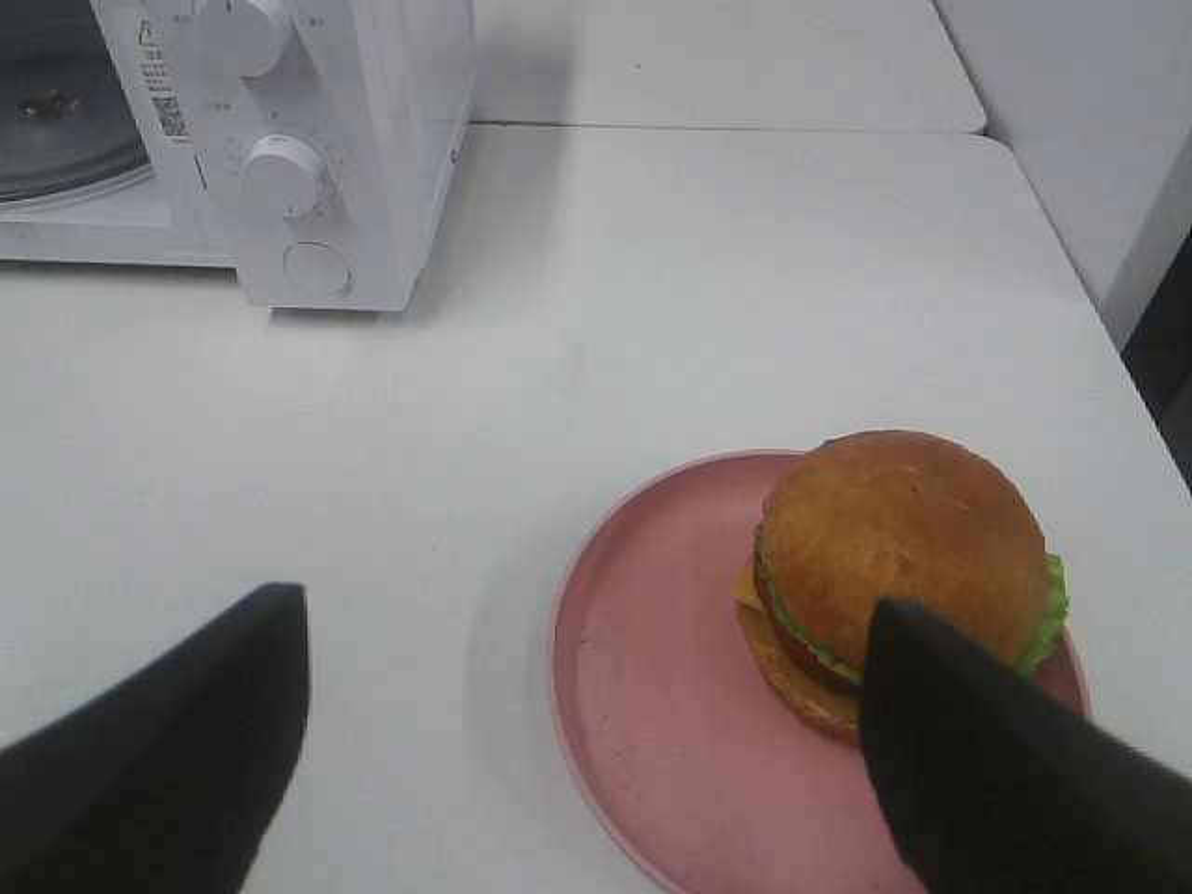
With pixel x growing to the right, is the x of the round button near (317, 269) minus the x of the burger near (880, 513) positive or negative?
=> negative
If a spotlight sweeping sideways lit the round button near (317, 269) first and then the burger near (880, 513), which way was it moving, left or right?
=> right
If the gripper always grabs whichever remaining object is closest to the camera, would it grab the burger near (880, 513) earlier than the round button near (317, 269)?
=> yes
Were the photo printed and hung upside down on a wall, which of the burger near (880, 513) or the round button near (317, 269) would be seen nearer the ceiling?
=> the burger
